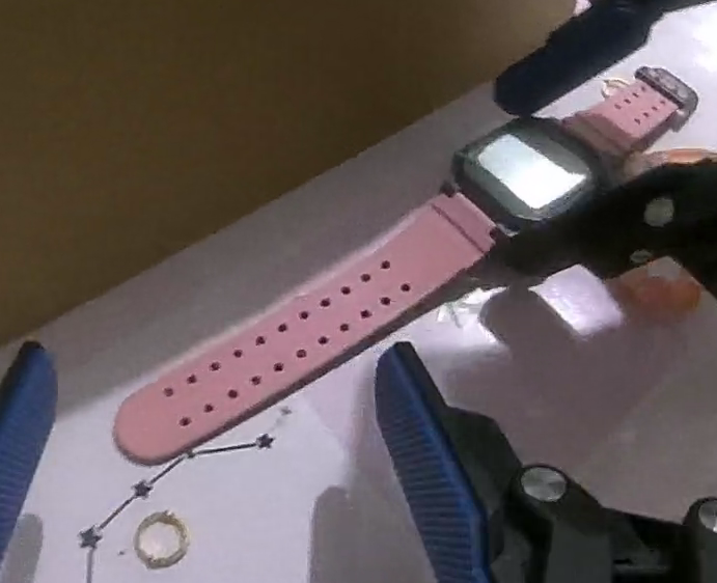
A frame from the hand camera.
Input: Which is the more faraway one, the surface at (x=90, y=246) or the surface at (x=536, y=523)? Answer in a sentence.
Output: Of the pair the surface at (x=90, y=246) and the surface at (x=536, y=523), the one farther out is the surface at (x=90, y=246).
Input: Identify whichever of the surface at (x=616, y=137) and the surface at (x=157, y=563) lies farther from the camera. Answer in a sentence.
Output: Of the surface at (x=616, y=137) and the surface at (x=157, y=563), the one farther from the camera is the surface at (x=616, y=137).
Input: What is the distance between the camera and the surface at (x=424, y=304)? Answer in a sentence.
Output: Looking through the camera, the surface at (x=424, y=304) is about 6.8 inches away.
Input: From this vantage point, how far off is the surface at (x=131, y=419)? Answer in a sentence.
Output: In this image, the depth of the surface at (x=131, y=419) is roughly 5.9 inches.
